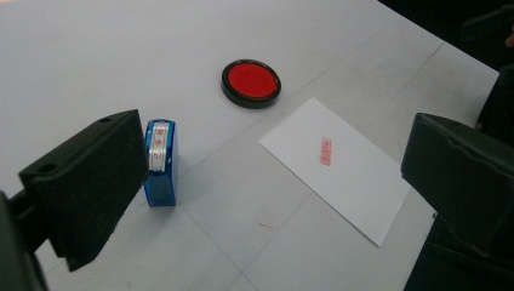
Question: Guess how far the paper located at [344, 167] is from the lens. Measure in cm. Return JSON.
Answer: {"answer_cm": 27.5}

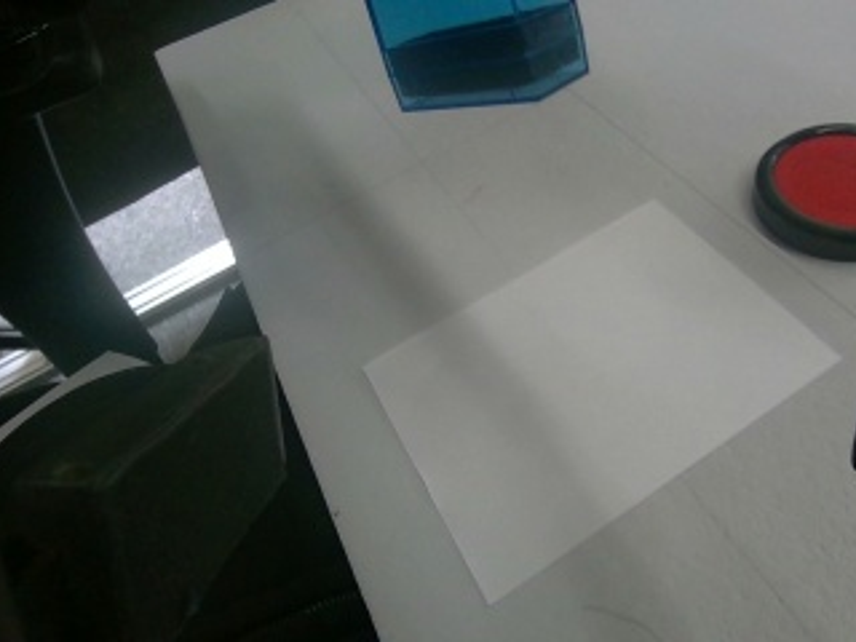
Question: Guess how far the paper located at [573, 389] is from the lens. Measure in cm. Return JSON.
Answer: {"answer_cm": 21.7}

